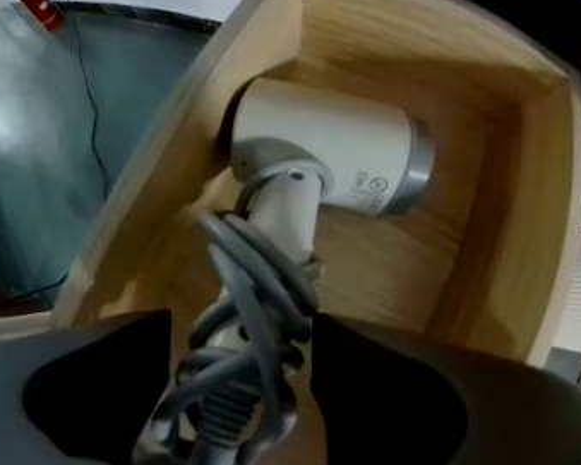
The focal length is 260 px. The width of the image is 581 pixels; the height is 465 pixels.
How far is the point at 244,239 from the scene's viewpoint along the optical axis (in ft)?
0.313

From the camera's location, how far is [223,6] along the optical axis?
65.1cm

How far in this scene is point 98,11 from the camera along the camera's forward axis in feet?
2.541

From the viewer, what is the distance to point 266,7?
0.378ft

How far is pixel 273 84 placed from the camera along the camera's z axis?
133 mm

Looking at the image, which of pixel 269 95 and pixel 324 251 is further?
pixel 324 251

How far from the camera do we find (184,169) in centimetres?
12.8

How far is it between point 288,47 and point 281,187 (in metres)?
0.127

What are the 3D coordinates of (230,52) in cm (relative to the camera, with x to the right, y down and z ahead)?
(-2.9, -9.2, 11.0)

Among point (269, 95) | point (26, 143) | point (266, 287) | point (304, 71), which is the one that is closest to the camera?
point (266, 287)

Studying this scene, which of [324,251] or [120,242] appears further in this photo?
[324,251]

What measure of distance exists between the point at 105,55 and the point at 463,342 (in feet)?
4.598

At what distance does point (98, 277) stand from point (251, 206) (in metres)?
0.083

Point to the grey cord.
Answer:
[247, 271]

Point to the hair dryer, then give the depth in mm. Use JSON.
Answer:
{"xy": [323, 160], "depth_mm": 132}

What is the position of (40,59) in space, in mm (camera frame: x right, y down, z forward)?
(-1312, -885, 793)

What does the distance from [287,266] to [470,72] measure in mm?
198

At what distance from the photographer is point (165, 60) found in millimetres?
798

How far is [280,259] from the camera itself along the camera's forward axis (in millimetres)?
99

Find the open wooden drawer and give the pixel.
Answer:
[520, 218]
